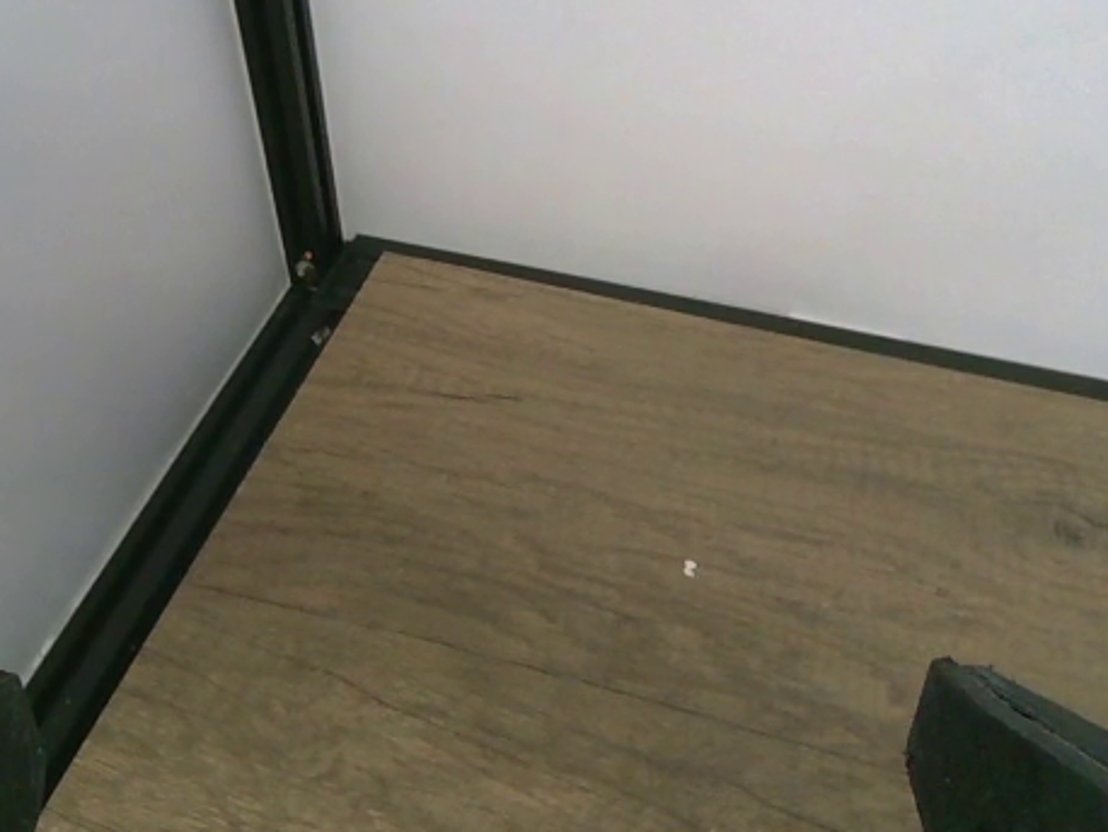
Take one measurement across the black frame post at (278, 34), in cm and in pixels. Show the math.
Actual size ≈ 3.6 cm
Opposite edges: (243, 41), (310, 28)
Apparent size = √((310 - 243)² + (41 - 28)²) = 68 px
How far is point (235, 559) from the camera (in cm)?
43.1
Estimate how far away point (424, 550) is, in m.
0.433
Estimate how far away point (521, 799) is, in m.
0.357
